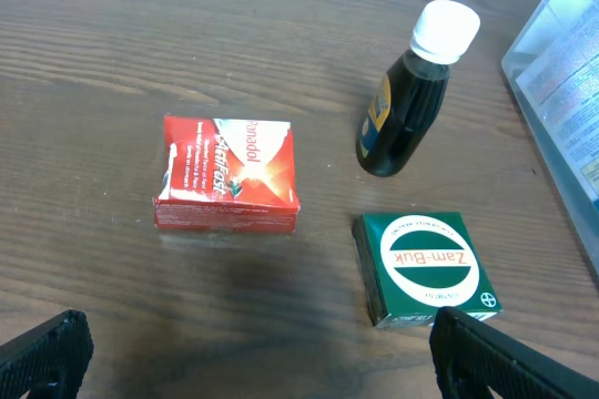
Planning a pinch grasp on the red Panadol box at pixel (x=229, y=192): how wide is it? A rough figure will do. 3 inches
